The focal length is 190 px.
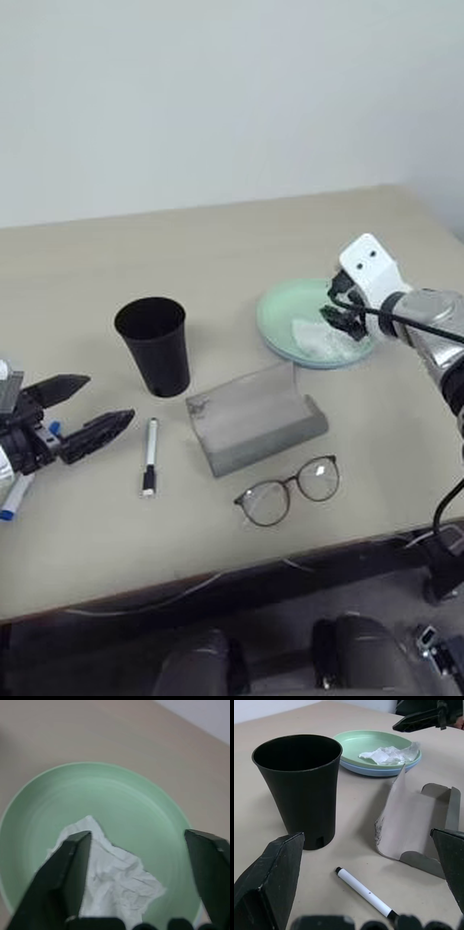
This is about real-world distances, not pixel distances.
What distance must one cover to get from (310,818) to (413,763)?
0.827 ft

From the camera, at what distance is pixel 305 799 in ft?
0.561

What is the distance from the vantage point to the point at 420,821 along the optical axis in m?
0.262

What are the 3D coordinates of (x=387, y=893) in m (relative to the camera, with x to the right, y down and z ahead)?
(0.039, 0.080, 0.189)

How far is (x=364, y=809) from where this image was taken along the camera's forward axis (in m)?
0.279

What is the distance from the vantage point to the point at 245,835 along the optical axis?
23.5 centimetres

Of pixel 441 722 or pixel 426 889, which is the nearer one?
pixel 426 889

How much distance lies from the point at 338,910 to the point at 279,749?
17.1cm

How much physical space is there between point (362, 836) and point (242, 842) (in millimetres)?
146

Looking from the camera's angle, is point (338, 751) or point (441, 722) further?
point (441, 722)

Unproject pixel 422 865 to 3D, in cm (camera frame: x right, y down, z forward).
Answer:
(8.0, 5.6, 20.6)

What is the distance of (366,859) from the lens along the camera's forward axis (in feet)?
0.714

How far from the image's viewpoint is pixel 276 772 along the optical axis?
0.487 feet

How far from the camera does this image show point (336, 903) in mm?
181

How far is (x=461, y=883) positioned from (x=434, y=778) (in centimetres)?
30.7

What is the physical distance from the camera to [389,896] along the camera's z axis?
0.615 ft

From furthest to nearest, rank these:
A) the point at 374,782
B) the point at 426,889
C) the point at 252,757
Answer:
1. the point at 374,782
2. the point at 426,889
3. the point at 252,757

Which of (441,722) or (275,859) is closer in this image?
(275,859)

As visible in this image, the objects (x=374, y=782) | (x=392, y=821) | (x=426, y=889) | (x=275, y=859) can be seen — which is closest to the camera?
(x=275, y=859)

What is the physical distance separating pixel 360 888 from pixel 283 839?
12.5 centimetres

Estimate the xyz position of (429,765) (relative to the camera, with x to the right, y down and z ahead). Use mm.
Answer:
(163, -99, 380)

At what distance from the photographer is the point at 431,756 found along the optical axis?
0.409 meters

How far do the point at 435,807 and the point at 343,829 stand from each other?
0.481ft
